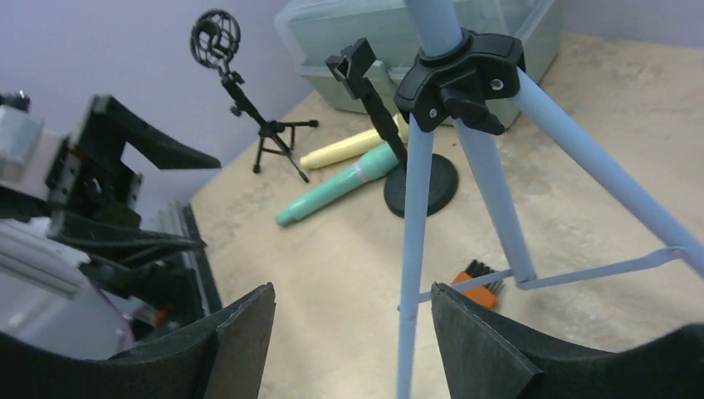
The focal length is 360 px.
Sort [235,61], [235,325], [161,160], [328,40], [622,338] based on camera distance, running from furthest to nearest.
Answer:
[235,61] → [328,40] → [161,160] → [622,338] → [235,325]

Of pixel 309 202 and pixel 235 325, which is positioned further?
pixel 309 202

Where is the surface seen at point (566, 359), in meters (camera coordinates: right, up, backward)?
(0.032, -0.024, -0.055)

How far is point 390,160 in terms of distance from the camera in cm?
54.4

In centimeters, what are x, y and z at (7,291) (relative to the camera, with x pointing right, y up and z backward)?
(-89.5, -22.2, -90.9)

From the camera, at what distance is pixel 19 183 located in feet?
0.925

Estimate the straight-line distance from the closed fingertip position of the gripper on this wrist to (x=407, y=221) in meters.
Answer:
0.085

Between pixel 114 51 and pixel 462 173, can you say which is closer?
pixel 462 173

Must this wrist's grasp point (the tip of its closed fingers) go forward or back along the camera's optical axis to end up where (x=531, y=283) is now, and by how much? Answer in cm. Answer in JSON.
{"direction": "forward", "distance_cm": 18.2}

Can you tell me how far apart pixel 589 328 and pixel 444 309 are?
0.279 metres

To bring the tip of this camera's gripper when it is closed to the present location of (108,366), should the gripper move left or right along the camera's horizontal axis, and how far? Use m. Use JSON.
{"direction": "left", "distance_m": 0.031}

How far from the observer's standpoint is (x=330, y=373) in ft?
1.373

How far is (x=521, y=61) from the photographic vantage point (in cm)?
16.8

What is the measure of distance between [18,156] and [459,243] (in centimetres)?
42.1

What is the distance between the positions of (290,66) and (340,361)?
665 millimetres

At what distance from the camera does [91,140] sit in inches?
12.86

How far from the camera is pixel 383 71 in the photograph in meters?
0.521

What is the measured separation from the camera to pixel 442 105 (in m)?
0.179

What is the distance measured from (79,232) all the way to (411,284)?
0.891 ft

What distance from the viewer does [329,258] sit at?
0.528 meters

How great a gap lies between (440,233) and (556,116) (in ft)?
0.967

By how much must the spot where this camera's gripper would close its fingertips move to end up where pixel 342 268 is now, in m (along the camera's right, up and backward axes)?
(-0.020, -0.054, -0.357)

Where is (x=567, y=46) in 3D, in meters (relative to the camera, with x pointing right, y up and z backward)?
(0.324, 0.245, -0.553)

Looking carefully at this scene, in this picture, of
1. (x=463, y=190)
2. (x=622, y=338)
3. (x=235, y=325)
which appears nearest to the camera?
(x=235, y=325)

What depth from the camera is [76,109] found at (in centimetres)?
67.7

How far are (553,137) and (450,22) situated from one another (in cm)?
7.9

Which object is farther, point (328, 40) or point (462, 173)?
point (328, 40)
